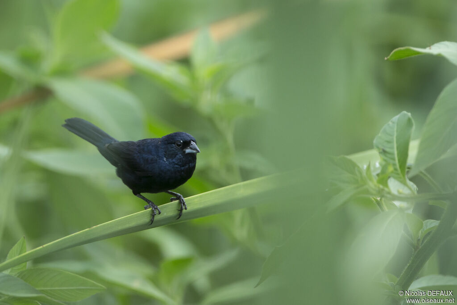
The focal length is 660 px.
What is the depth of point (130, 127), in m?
0.597
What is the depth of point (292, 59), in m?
0.237
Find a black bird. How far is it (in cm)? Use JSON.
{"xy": [144, 160], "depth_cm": 42.6}
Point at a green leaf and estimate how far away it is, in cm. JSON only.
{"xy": [102, 105], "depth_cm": 63.5}
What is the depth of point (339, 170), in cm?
32.0
